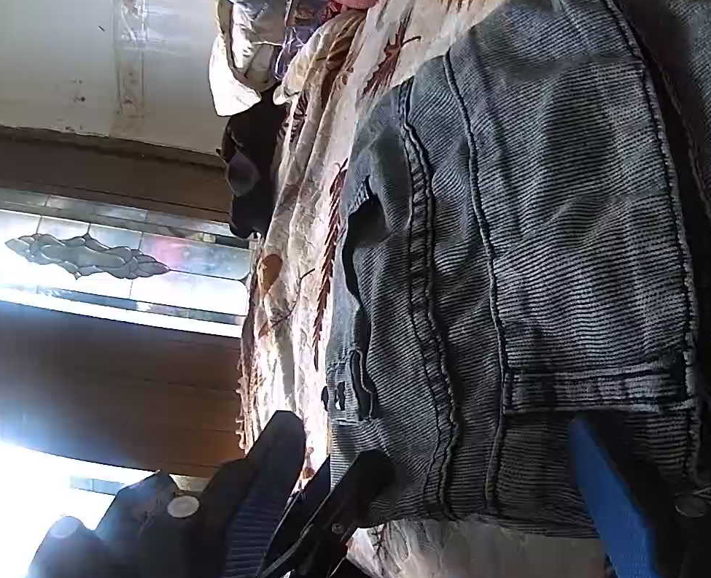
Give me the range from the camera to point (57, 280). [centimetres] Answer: Roughly 115 cm.
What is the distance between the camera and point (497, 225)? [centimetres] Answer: Roughly 14 cm.
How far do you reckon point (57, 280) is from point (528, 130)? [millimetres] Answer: Roughly 1415 mm.
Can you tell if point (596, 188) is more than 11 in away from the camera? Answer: No.
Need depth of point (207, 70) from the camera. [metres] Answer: Roughly 1.17 m.
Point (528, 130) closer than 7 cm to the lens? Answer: No.
